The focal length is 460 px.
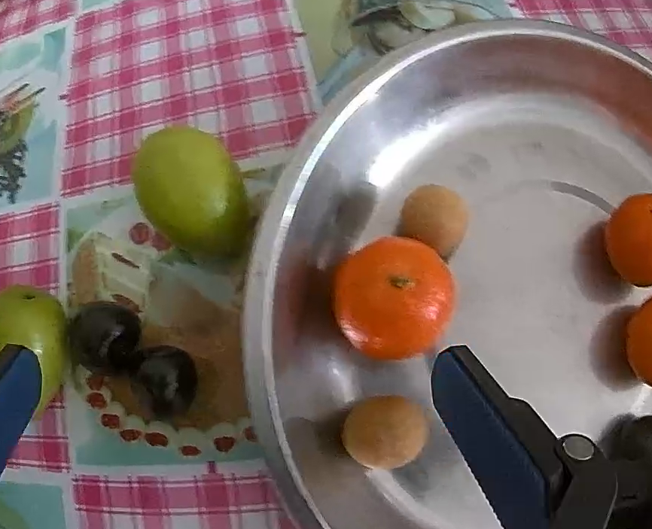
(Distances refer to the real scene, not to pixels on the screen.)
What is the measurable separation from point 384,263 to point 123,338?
0.10 metres

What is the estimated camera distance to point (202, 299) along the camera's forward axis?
0.17 metres

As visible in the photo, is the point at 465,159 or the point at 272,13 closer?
the point at 465,159

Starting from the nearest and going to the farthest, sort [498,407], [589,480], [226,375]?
[589,480] → [498,407] → [226,375]

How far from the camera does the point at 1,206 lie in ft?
0.61

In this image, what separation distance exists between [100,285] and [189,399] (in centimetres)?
6.5

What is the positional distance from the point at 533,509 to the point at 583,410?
0.11 m

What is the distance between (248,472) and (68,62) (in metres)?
0.23

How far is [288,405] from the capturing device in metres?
0.14

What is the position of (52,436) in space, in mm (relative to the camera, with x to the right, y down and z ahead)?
(-110, 76, 159)

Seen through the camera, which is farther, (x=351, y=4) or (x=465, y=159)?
(x=351, y=4)

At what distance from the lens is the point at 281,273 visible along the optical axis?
0.15 m

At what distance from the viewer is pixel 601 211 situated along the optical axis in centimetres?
17.7

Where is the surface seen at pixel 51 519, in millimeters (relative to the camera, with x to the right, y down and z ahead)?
(-108, 113, 149)

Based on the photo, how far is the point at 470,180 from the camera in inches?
7.15

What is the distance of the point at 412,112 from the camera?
0.17 metres

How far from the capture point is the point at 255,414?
13.1cm

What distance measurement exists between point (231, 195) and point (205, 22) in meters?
0.12

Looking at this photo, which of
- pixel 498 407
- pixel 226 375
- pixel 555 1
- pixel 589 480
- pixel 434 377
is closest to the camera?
pixel 589 480

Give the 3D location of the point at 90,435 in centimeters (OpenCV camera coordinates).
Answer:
(-9.1, 7.2, 16.0)

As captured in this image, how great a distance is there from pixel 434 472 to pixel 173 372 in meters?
0.10

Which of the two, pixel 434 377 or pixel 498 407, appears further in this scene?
pixel 434 377

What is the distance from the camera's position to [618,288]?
168 millimetres
